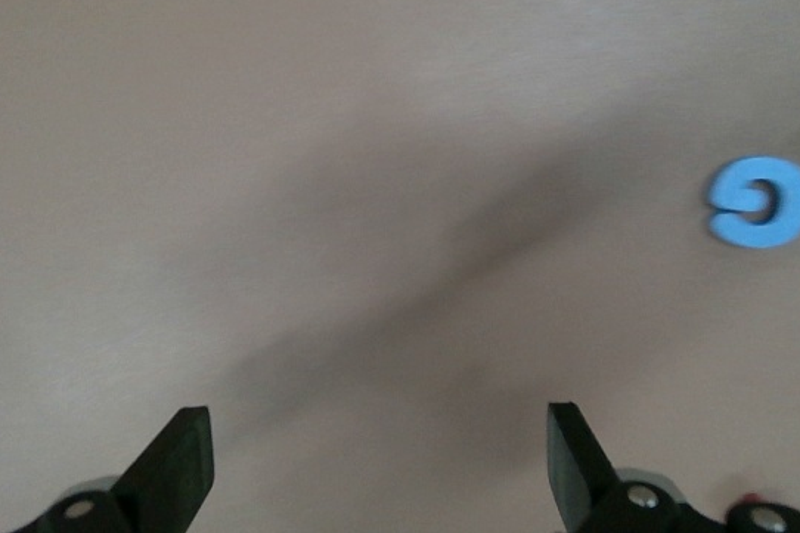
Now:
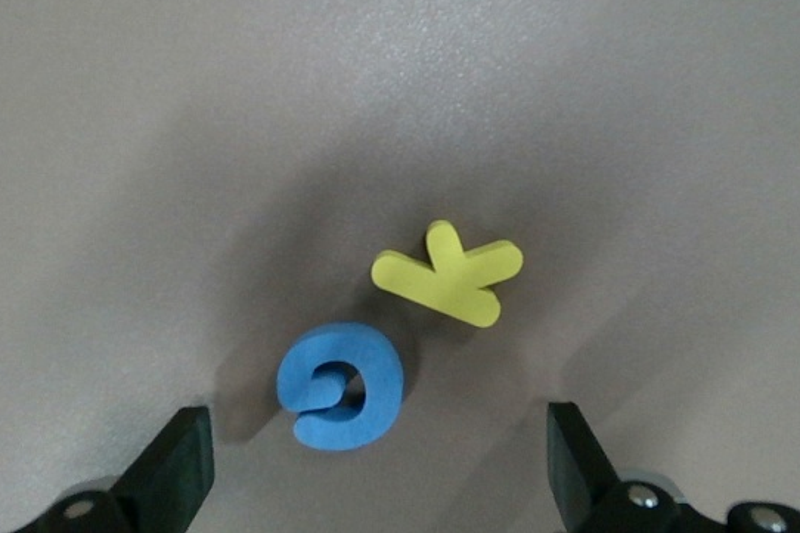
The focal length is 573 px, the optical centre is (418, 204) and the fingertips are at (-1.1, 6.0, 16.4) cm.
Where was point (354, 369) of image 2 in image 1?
[777, 190]
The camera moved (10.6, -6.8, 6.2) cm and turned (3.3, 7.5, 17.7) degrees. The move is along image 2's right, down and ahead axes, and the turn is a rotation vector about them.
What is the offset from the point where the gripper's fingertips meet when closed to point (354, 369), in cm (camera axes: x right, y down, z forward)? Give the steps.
Same point in image 1: (777, 190)
Lens distortion: small
With the camera's turn undone = (777, 190) rotated by (-3.3, -7.5, -17.7) degrees = (665, 133)
Disparity in x = 665 - 354 = 311 px
Pixels from centre = 665 - 418 = 247 px
Depth = (focal length × move right - pixels from centre × move ahead) / disparity = (573 × 10.6 - 247 × 6.2) / 311 = (6073.8 - 1531.4) / 311 = 4542.4 / 311 = 14.6 cm
Right of the camera = (x - centre x) × depth / focal length = (354 - 418) × 14.6 / 573 = -1.6 cm
Down from the camera = (y - centre y) × depth / focal length = (369 - 204) × 14.6 / 573 = 4.2 cm
From the fingertips = (right, down, depth) - fingertips = (-1.6, 4.2, 14.6) - (-1.1, 6.0, 16.4) = (-0.5, -1.8, -1.8) cm
Between the fingers? no
